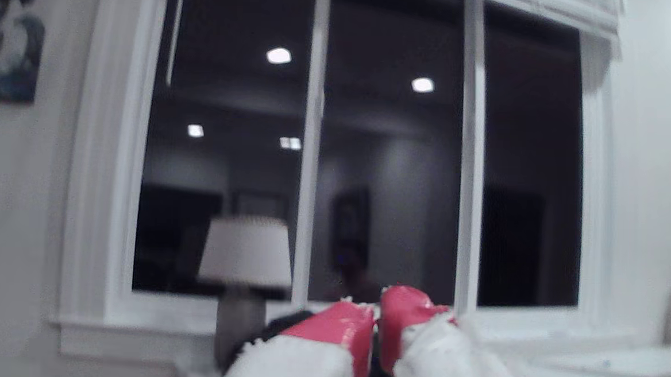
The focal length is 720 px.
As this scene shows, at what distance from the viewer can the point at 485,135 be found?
7.492 feet

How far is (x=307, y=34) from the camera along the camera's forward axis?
213.8 centimetres

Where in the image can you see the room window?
(356, 130)

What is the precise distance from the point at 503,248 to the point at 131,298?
1179 mm

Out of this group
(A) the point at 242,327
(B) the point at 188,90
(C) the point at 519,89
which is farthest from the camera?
(C) the point at 519,89

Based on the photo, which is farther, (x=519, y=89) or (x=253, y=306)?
(x=519, y=89)

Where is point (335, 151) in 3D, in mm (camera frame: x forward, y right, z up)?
(2124, -1, 111)

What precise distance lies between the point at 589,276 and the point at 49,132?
180.8 cm

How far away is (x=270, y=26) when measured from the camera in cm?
210.2

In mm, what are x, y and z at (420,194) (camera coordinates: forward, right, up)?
(2197, 262, -20)

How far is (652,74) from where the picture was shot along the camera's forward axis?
2.522 m

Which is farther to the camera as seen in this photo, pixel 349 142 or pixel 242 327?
pixel 349 142

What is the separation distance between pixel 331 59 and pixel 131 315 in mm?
972

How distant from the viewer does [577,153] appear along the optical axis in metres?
2.397

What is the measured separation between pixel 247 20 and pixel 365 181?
0.601 m

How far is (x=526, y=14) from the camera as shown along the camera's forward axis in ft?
7.845

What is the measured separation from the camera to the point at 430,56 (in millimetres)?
2265

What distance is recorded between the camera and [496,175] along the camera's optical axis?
7.478ft
